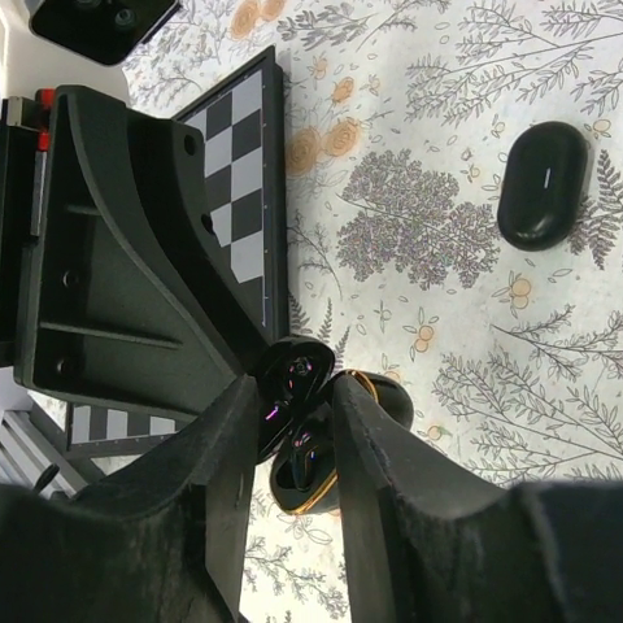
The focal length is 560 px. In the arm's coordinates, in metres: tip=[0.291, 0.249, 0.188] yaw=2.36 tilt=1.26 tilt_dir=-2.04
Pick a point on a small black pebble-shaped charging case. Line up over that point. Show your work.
Small black pebble-shaped charging case: pixel (549, 155)
Where the gripper would land: (553, 422)
Gap right in the picture ≈ 0.022 m
Gap up in the picture ≈ 0.129 m
Picture right, in the arm's axes = (cos(yaw), sin(yaw)) = (cos(2.36), sin(2.36)) = (-0.710, 0.704)
Picture up, in the arm's axes = (-sin(yaw), cos(yaw)) = (-0.704, -0.710)
Move = gap right × picture right + gap up × picture up = 0.022 × (-0.710, 0.704) + 0.129 × (-0.704, -0.710) = (-0.106, -0.076) m
Target = tip + move = (0.291, 0.249) + (-0.106, -0.076) = (0.185, 0.173) m
Distance to move = √((-0.106)² + (-0.076)²) = 0.130 m
Lined up before the move (within 0.02 m)? 0.130 ≥ 0.02, so no
